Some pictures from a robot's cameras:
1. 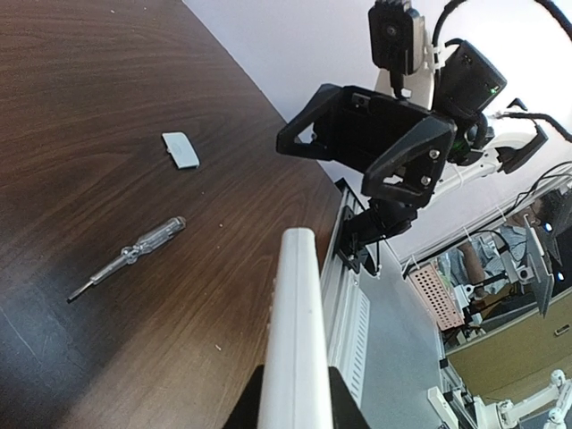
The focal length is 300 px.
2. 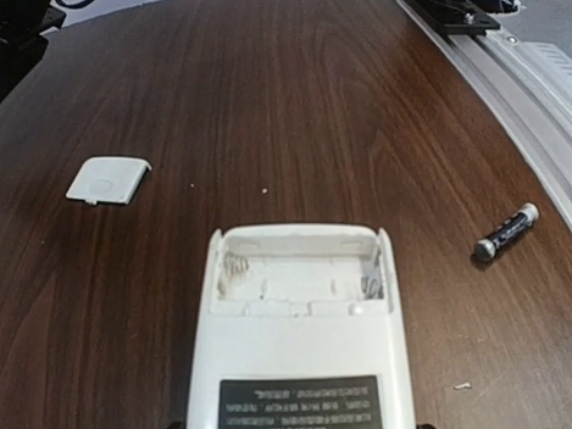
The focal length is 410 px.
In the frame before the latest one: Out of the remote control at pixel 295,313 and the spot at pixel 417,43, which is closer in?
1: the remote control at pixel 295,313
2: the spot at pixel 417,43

1

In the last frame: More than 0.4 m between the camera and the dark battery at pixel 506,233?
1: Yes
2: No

2

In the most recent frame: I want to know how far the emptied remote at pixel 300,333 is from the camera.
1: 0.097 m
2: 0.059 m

1

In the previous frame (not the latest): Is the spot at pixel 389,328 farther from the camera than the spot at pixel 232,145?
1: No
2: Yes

2

